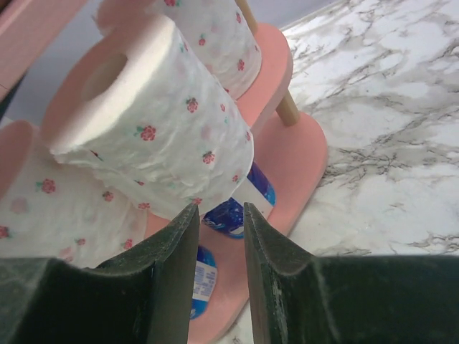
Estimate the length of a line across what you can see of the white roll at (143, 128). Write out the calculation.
True span ≈ 15.2 cm
Endpoints: (87, 53), (206, 211)
Span in the image = √((206 - 87)² + (211 - 53)²) = 198 px
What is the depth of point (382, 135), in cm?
39.8
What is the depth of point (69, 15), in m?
0.132
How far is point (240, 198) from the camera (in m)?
0.334
